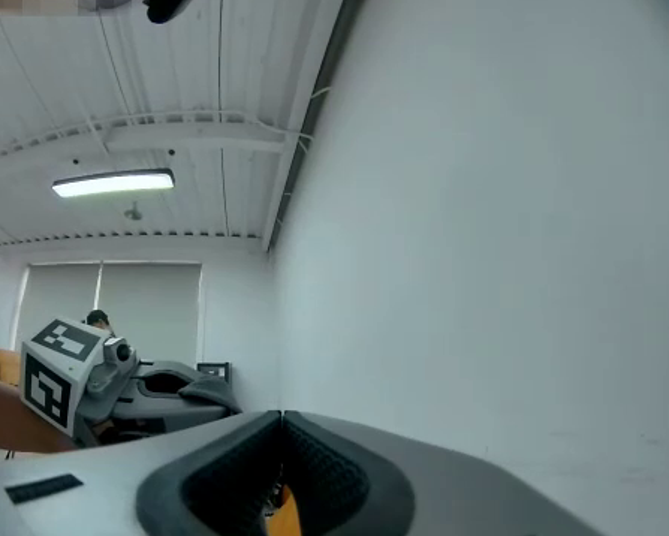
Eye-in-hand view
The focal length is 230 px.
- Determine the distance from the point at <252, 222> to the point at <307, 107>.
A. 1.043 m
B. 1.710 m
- B. 1.710 m
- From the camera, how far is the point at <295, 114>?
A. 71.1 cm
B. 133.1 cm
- B. 133.1 cm
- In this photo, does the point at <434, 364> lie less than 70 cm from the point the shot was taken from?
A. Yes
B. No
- A. Yes
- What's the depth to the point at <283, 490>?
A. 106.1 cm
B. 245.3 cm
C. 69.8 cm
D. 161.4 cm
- C. 69.8 cm
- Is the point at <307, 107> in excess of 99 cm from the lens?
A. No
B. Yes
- B. Yes
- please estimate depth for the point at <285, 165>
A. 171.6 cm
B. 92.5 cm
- A. 171.6 cm
